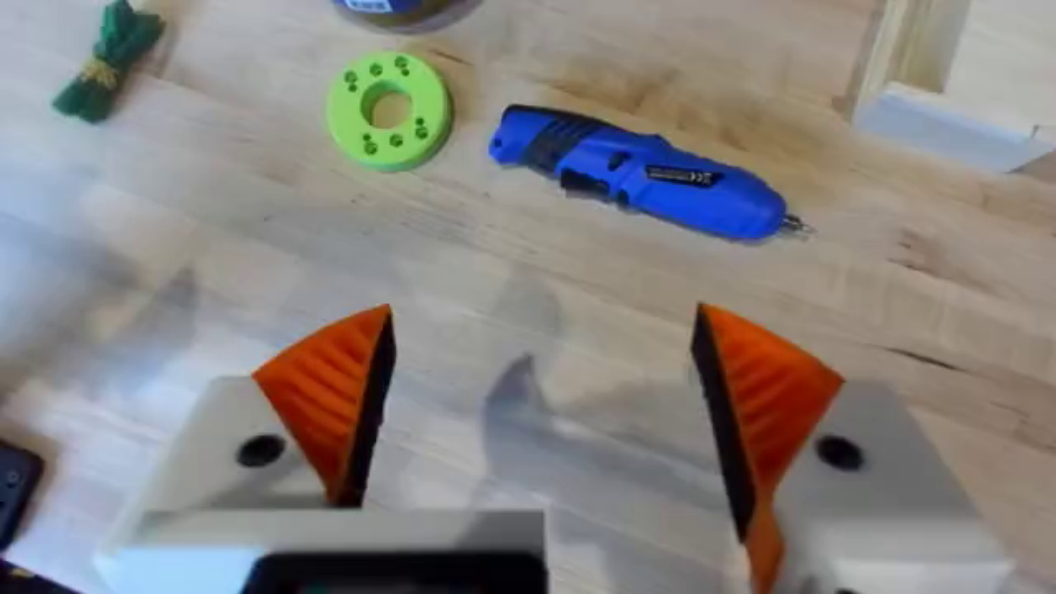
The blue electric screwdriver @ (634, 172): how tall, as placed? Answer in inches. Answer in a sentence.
Its top is 1.8 inches up.
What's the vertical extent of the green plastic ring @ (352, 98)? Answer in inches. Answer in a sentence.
I'd say 0.8 inches.
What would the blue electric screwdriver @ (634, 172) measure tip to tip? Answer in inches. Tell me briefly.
About 8.8 inches, I think.
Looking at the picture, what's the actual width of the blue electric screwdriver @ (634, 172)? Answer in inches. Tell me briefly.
Somewhere near 1.9 inches.
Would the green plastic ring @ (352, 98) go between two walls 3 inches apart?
no
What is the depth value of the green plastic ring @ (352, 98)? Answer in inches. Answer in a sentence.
Its depth is about 17.3 inches.
